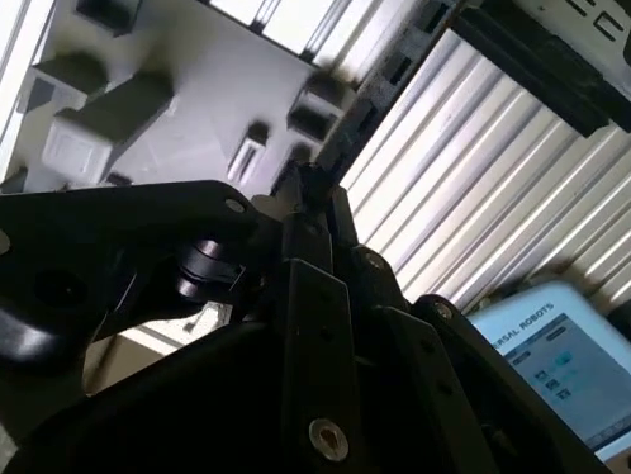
### is the spot at pixel (331,44) nearer to camera compared to the spot at pixel (134,284)
(Y/N)
N

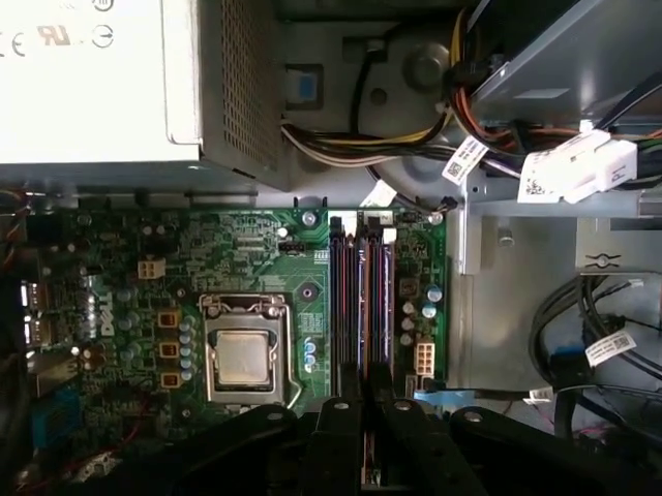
### is the spot at pixel (151,116) nearer to camera compared to the spot at pixel (56,286)
(Y/N)
Y

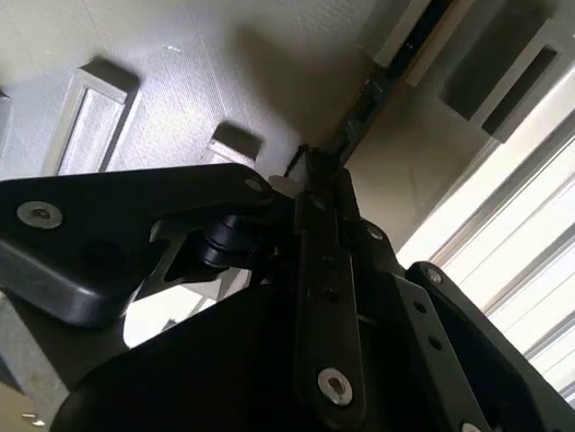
### is the spot at pixel (383,69) nearer to camera compared to the spot at pixel (483,212)
(Y/N)
Y

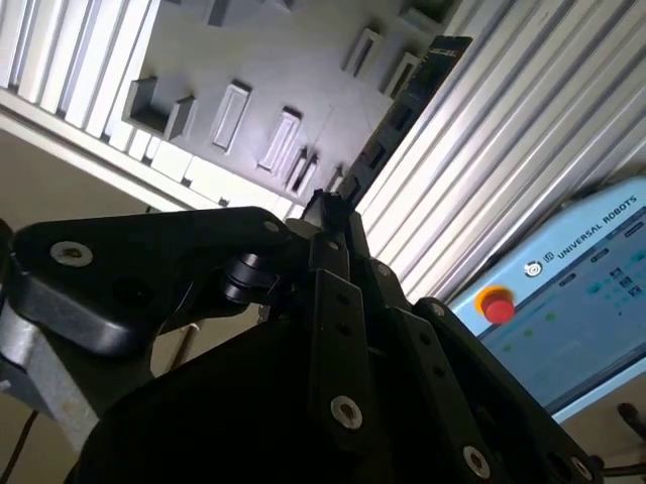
### is the spot at pixel (313,67) nearer to camera compared to the spot at pixel (410,305)
(Y/N)
N

